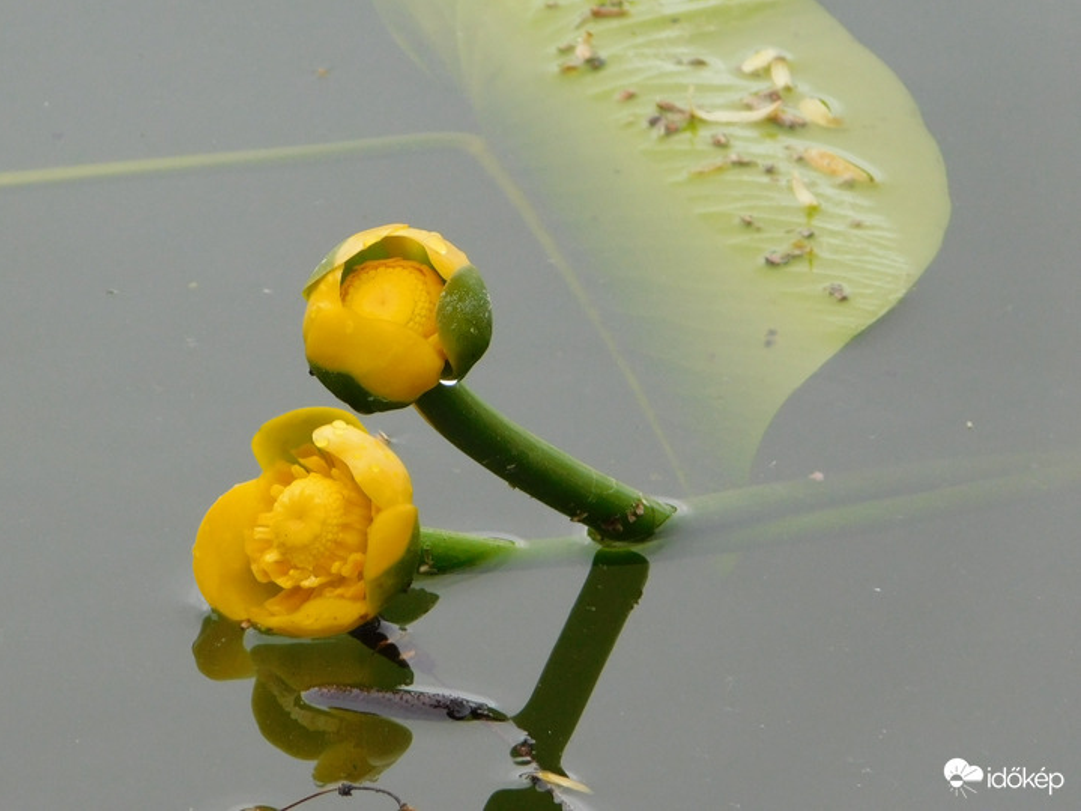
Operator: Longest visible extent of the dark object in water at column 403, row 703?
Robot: 42 millimetres
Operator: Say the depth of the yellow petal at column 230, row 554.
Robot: 447 millimetres
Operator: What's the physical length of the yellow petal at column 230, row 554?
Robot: 26 millimetres
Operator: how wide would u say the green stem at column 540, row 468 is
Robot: 11 millimetres
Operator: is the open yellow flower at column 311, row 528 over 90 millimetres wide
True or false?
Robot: false
